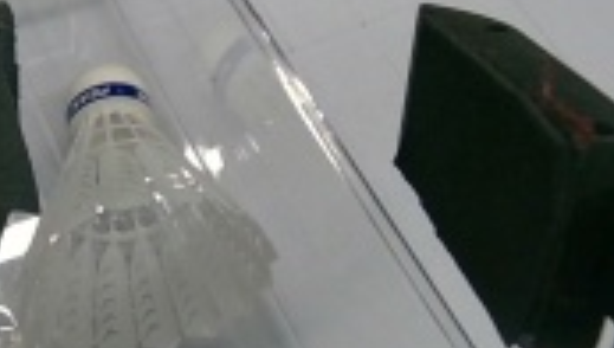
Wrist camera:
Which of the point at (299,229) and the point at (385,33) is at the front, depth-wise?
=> the point at (299,229)
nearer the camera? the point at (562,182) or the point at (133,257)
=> the point at (562,182)
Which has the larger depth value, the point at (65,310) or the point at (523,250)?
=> the point at (65,310)
